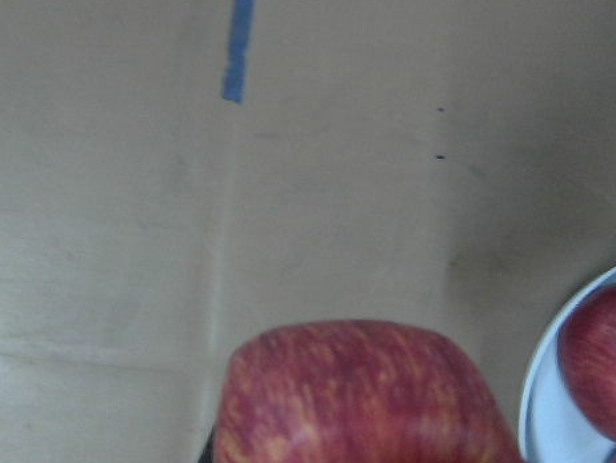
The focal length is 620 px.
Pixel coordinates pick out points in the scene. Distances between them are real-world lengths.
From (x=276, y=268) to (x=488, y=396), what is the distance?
0.202 metres

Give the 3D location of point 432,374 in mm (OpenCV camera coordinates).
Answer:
(23, 26, 114)

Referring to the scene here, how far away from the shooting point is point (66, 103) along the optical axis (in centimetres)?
29.8

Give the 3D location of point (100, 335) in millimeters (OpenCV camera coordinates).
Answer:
(-104, 52, 310)

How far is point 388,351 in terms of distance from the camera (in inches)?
4.69

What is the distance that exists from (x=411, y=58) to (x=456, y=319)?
13.6cm

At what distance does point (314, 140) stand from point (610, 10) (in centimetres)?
16.5

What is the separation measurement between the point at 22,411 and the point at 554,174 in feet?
0.972

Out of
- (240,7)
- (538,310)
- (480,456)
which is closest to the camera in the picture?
(480,456)

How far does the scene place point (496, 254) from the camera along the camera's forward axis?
322 millimetres

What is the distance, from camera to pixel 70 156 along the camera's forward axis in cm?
30.0

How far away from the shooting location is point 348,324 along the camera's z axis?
0.436 ft

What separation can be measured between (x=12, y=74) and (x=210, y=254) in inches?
5.06

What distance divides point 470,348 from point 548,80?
144 mm

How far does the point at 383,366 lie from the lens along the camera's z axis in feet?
0.373

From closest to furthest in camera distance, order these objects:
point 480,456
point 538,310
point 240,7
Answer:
1. point 480,456
2. point 240,7
3. point 538,310

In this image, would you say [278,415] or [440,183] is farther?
[440,183]

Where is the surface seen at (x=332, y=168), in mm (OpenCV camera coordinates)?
(12, -32, 311)

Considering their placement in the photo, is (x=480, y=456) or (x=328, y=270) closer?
(x=480, y=456)

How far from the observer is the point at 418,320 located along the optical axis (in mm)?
322

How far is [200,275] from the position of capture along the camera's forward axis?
1.021 feet

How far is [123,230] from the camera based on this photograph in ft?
1.004
